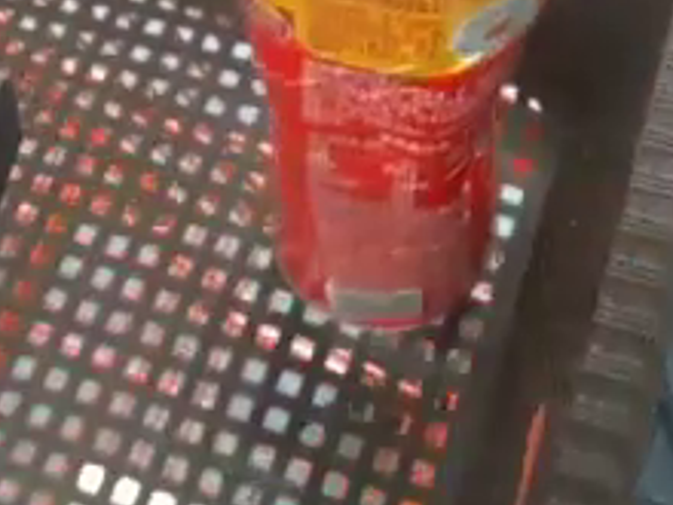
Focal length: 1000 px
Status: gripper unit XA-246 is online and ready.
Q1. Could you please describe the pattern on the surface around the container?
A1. It has a regular grid of small, light, squarish spots, some of them tinted red.

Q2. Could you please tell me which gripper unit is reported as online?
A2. XA-246

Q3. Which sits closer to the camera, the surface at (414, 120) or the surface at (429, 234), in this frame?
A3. the surface at (414, 120)

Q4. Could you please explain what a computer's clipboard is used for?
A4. It temporarily holds copied or cut data so that it can be pasted elsewhere.

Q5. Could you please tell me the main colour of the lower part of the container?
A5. Red

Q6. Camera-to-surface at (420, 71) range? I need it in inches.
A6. 5.7 inches

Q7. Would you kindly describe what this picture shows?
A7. A blurry close-up shows a shiny red container with a yellow upper section on a dark surface dotted with rows of small, light squares.

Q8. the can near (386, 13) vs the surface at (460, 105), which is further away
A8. the surface at (460, 105)

